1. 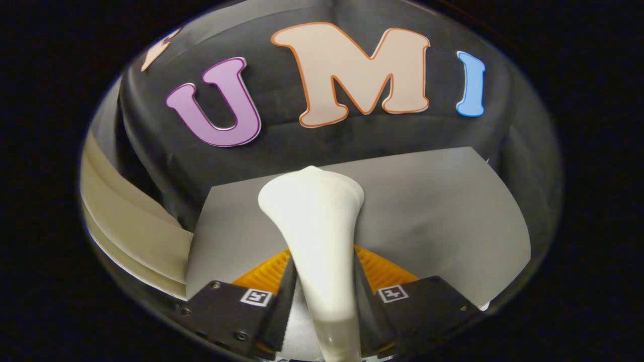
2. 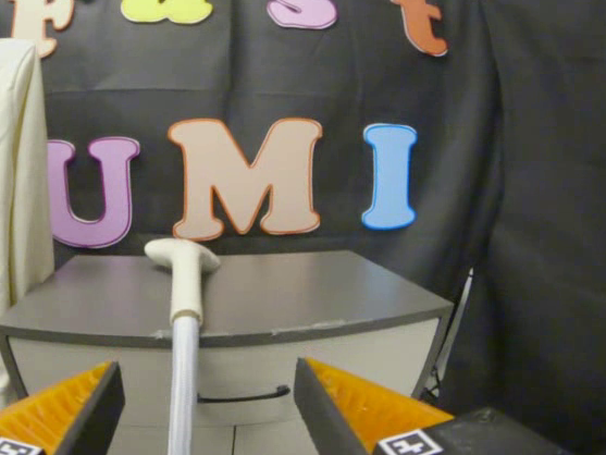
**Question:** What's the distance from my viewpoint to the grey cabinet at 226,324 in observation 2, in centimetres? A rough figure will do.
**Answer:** About 36 centimetres

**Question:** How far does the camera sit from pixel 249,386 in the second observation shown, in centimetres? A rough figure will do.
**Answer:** About 37 centimetres

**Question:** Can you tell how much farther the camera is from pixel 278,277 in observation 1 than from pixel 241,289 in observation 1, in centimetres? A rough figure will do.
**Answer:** About 3 centimetres

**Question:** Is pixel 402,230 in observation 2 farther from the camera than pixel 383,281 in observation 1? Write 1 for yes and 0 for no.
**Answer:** 1

